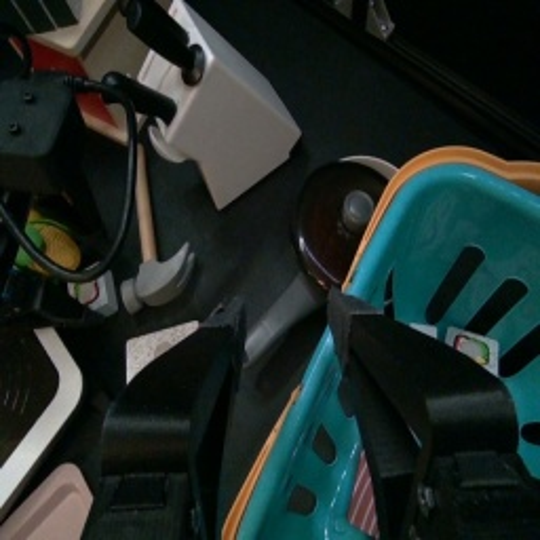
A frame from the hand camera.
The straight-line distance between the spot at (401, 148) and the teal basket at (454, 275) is 0.160 m.
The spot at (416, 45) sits 0.398 m from the camera.
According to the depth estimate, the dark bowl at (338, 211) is 0.317 m from the camera.
